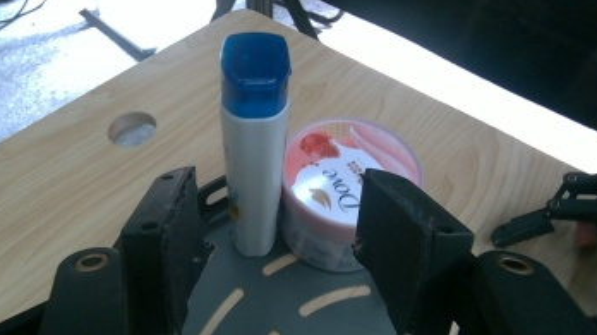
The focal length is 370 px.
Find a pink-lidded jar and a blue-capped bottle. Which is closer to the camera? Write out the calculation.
Pink-lidded jar: at (340, 146), depth ~ 26.5 cm
Blue-capped bottle: at (254, 55), depth ~ 17.0 cm
Compare the depths: 17.0 < 26.5
Closer: blue-capped bottle
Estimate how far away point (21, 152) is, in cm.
36.7
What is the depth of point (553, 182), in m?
0.330
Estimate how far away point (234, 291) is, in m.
0.278
